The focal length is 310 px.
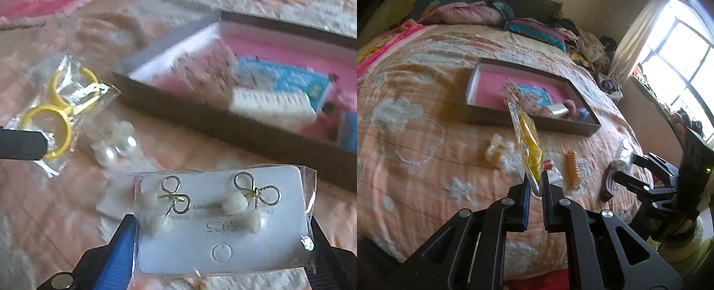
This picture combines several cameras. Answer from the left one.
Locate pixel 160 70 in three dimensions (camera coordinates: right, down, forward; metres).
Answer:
(-0.025, -0.095, 0.380)

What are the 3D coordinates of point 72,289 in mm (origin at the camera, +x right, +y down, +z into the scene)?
(-30, 39, 74)

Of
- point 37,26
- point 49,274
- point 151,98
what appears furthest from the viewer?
point 37,26

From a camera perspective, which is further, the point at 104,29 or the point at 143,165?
the point at 104,29

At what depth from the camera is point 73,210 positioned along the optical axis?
24.6cm

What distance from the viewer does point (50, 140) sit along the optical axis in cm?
19.2

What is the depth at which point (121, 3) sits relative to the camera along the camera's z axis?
2.179 ft

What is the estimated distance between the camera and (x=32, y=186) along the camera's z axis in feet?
0.903

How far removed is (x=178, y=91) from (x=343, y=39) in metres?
0.233

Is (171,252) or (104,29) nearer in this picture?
(171,252)

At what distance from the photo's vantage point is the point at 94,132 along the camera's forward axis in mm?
283

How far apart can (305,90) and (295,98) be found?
0.078 m

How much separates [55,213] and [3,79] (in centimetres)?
32.5

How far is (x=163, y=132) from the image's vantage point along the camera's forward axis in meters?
0.294

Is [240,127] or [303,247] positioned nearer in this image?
[303,247]

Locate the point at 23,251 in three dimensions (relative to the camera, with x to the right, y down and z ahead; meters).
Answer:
(-0.138, 0.091, 0.229)

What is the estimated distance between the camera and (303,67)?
349mm

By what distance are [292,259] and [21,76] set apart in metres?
0.488

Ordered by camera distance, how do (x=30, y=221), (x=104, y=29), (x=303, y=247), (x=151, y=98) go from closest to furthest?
(x=303, y=247), (x=30, y=221), (x=151, y=98), (x=104, y=29)

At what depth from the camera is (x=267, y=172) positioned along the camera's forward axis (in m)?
0.111

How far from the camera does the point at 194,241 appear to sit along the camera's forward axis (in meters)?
0.103

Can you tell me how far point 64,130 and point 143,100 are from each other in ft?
0.417

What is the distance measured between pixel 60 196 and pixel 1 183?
92 mm
